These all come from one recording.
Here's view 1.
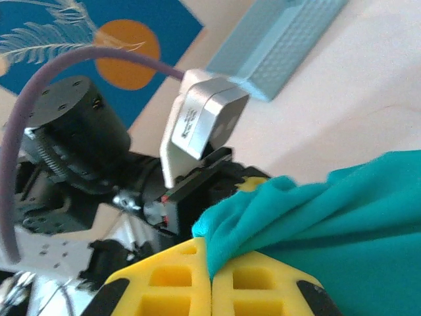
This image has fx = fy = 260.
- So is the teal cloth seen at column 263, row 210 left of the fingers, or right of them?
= right
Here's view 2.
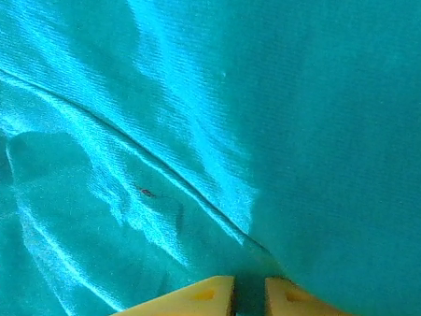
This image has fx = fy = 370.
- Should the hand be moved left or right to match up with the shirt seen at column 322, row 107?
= right
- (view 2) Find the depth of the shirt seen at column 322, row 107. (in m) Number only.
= 0.07
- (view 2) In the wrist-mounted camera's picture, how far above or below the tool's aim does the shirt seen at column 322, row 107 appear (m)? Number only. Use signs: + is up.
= 0.05
